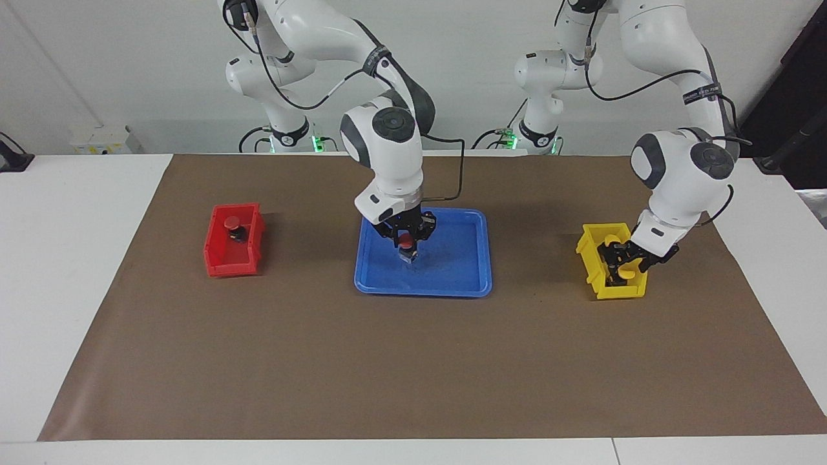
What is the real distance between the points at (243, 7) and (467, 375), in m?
0.871
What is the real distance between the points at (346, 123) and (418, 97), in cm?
13.8
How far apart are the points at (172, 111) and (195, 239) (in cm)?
108.7
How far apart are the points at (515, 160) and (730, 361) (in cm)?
73.6
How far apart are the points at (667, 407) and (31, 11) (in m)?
2.326
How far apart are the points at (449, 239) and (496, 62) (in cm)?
99.7
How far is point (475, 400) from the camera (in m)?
0.830
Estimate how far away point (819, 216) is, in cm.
115.3
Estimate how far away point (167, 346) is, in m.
0.881
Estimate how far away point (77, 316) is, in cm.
91.6
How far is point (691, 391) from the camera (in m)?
0.845
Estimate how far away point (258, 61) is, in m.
1.070
